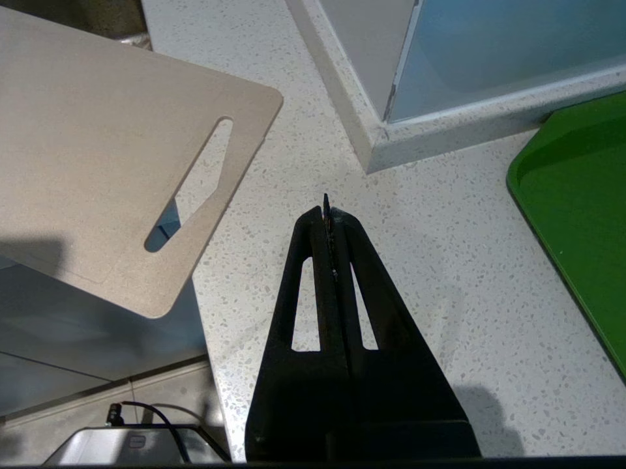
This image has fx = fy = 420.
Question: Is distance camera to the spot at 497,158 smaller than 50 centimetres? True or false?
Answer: true

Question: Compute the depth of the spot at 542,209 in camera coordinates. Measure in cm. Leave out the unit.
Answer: 37.4

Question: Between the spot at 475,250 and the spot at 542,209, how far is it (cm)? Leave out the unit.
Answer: 7.4

